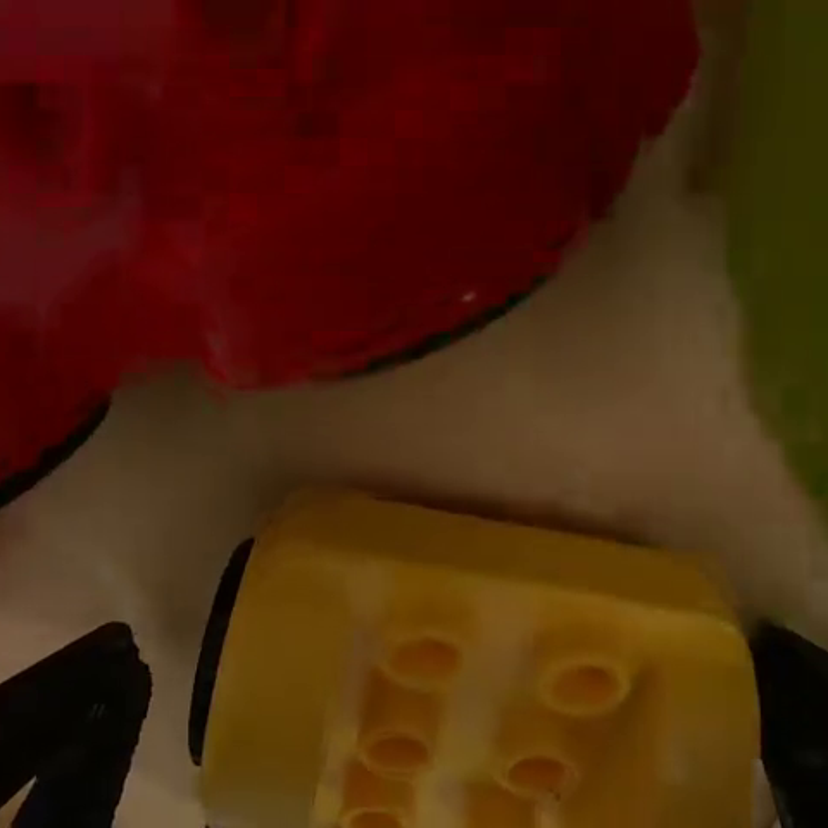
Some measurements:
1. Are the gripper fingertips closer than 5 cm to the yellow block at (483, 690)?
yes
